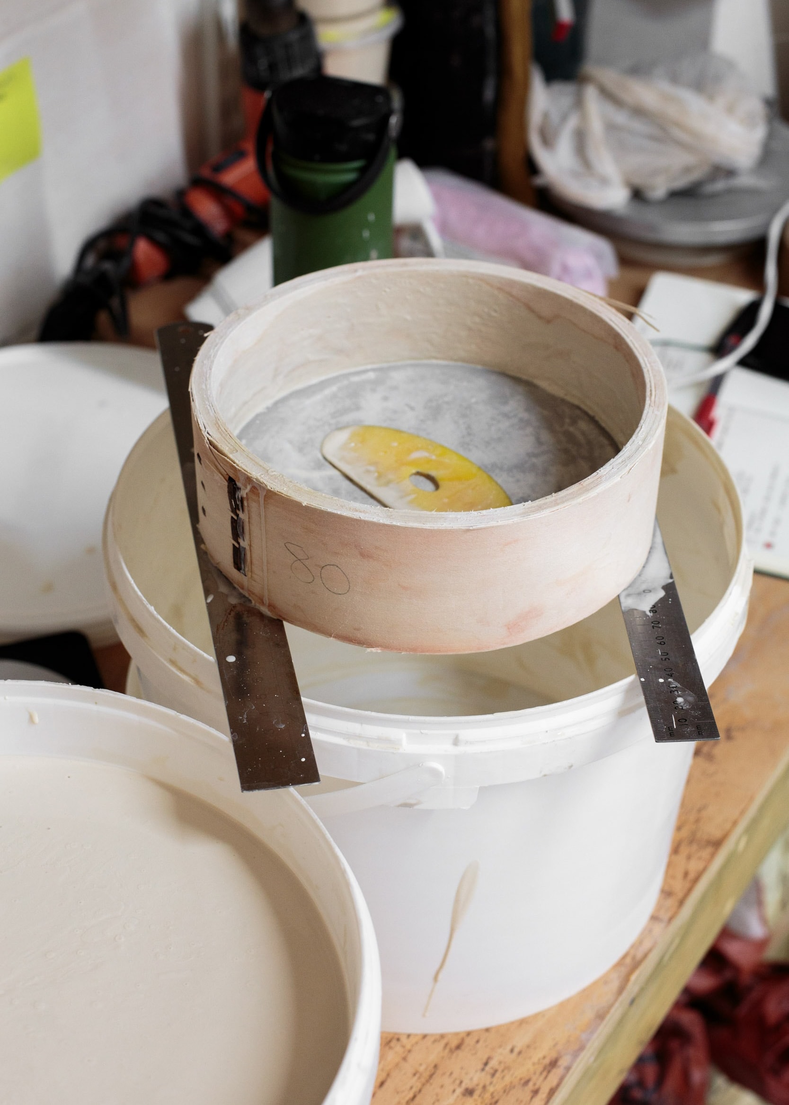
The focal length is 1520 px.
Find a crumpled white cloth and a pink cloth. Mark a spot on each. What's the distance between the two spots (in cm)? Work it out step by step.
Crumpled white cloth: pixel (644, 130), depth: about 117.6 cm
Pink cloth: pixel (520, 233), depth: about 112.6 cm
Gap across the image: about 13.4 cm
Depth gap = 117.6 - 112.6 = 5.0 cm
Straight-line distance = sqrt(gap across the image^2 + depth gap^2) = sqrt(13.4^2 + 5.0^2) = 14.3 cm
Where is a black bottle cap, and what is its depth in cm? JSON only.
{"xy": [329, 118], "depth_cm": 87.9}
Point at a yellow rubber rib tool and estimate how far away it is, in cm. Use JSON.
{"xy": [411, 470], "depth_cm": 72.3}
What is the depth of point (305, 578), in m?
0.655
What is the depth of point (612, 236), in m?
1.192
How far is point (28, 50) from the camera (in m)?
0.961
